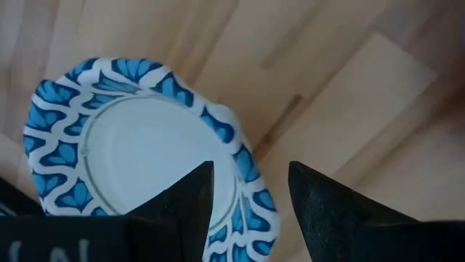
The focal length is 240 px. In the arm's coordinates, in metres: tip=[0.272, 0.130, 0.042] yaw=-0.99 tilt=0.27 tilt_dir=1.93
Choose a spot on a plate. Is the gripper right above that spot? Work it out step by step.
Plate: pixel (123, 129)
Going straight down, the gripper lands at: (270, 138)
Gap right in the image ≈ -0.113 m
Gap up in the image ≈ 0.000 m
Image right, in the arm's axes = (cos(yaw), sin(yaw)) = (cos(-0.99), sin(-0.99)) = (0.549, -0.836)
Image up, in the arm's axes = (-sin(yaw), cos(yaw)) = (0.836, 0.549)
Move = gap right · image right + gap up · image up = -0.113 · (0.549, -0.836) + 0.000 · (0.836, 0.549) = (-0.062, 0.094) m
Goal = tip + move = (0.272, 0.130) + (-0.062, 0.094) = (0.210, 0.224) m
Length of the move = √((-0.062)² + 0.094²) = 0.113 m
Lined up (within 0.02 m)? 0.113 ≥ 0.02, so no
